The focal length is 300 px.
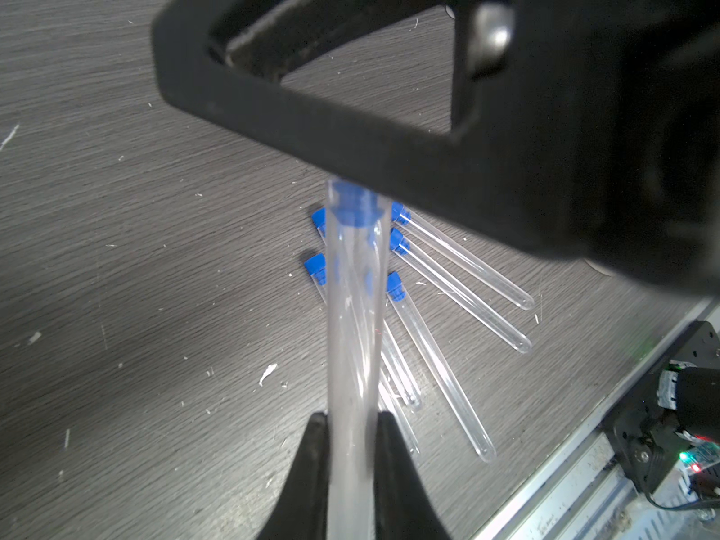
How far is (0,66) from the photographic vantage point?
0.176 meters

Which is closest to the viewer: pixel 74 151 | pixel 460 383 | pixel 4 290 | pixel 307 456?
pixel 307 456

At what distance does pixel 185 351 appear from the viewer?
0.189 m

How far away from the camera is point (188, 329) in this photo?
191mm

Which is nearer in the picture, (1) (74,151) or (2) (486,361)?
(1) (74,151)

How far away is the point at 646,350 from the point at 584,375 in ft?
0.319

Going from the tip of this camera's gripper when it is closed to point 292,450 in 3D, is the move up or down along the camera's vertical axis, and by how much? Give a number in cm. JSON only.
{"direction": "down", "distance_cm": 6.5}

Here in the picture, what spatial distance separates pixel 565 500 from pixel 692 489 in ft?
0.533

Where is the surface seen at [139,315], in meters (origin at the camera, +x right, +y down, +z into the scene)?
(-0.139, 0.027, 0.183)

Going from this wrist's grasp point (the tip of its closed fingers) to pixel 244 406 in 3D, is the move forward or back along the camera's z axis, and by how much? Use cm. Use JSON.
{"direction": "forward", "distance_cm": 10.0}

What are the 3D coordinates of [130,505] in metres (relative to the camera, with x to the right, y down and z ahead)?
(-0.132, 0.126, 0.168)

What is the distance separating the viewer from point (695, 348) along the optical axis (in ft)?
1.146

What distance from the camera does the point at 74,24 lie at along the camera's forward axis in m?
0.194

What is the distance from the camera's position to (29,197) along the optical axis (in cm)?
17.1

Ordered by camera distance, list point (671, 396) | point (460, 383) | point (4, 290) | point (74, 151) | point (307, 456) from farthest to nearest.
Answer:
1. point (671, 396)
2. point (460, 383)
3. point (74, 151)
4. point (4, 290)
5. point (307, 456)

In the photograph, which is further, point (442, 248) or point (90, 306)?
point (442, 248)

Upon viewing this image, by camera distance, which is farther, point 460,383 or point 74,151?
point 460,383

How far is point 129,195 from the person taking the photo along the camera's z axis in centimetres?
19.0

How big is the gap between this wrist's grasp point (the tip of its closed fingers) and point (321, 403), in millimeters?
126

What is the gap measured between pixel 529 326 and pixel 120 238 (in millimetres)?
333

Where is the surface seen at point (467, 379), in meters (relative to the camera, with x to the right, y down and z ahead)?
(0.088, 0.084, 0.258)

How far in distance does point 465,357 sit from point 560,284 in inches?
5.27

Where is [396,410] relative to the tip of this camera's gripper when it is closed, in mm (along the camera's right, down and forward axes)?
(32, 51, 135)

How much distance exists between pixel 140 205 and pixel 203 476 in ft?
0.546

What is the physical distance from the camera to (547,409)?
0.925 feet

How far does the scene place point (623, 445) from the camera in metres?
0.294

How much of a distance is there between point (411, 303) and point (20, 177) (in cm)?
27.3
